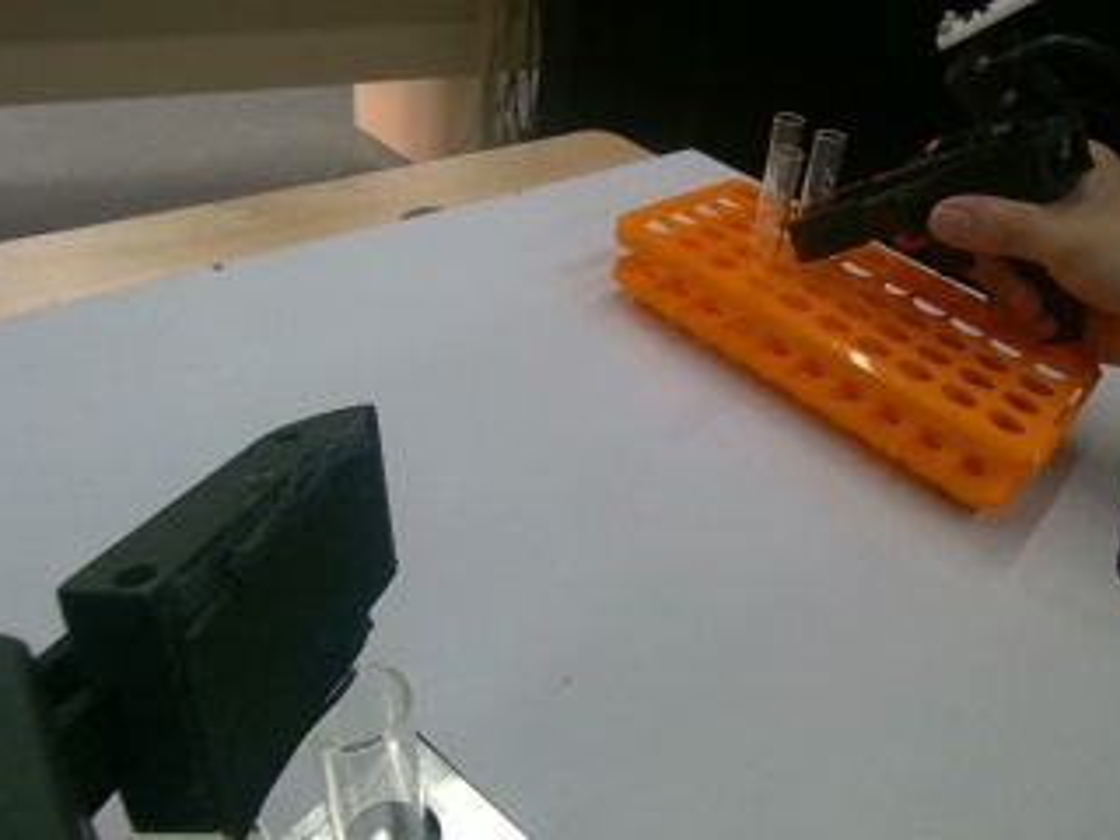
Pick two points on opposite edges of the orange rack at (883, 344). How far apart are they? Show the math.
True span ≈ 24.2 cm
Edge pixels: (652, 204), (1054, 446)
Span in pixels = √((1054 − 652)² + (446 − 204)²) = 469 px
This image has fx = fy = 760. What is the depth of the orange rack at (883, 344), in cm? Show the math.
Depth = focal length × true span ÷ span in pixels = 760 × 24.2 ÷ 469 = 39.2 cm
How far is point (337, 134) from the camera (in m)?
2.112
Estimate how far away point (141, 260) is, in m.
0.405
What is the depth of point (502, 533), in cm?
28.8
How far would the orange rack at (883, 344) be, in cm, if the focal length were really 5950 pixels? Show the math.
Depth = focal length × true span ÷ span in pixels = 5950 × 24.2 ÷ 469 = 307.0 cm
